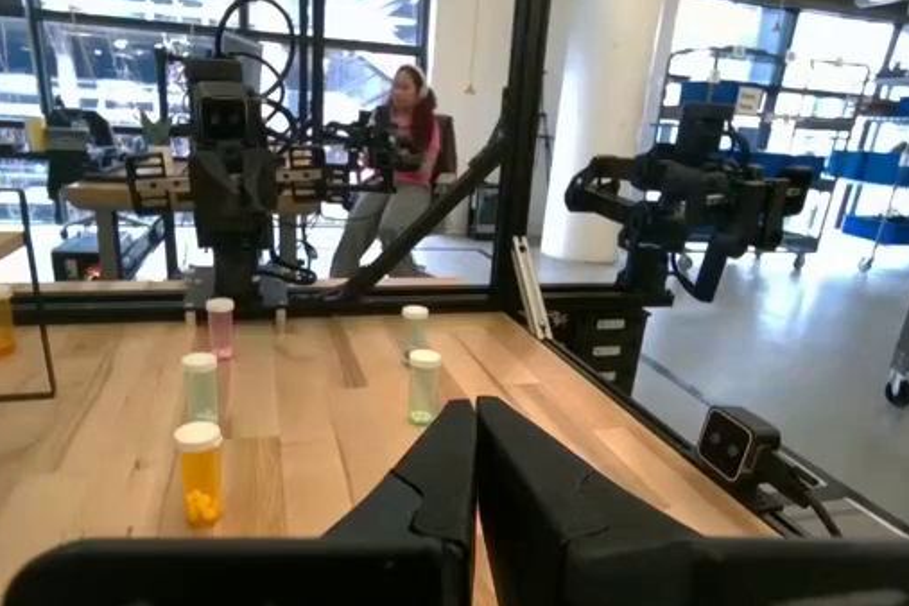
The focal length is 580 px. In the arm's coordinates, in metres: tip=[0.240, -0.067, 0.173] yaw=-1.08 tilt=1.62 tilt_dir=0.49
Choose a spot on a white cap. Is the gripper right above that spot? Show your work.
White cap: pixel (199, 434)
Where the gripper would land: below the image
Gap right in the image ≈ -0.135 m
Gap up in the image ≈ 0.215 m
Image right, in the arm's axes = (cos(yaw), sin(yaw)) = (cos(-1.08), sin(-1.08)) = (0.471, -0.882)
Image up, in the arm's axes = (-sin(yaw), cos(yaw)) = (0.882, 0.471)
Move = gap right * image right + gap up * image up = -0.135 * (0.471, -0.882) + 0.215 * (0.882, 0.471) = (0.126, 0.220) m
Target = tip + move = (0.240, -0.067) + (0.126, 0.220) = (0.366, 0.153) m
Length of the move = sqrt(0.126^2 + 0.220^2) = 0.254 m
Lined up (within 0.02 m)? 0.254 >= 0.02, so no
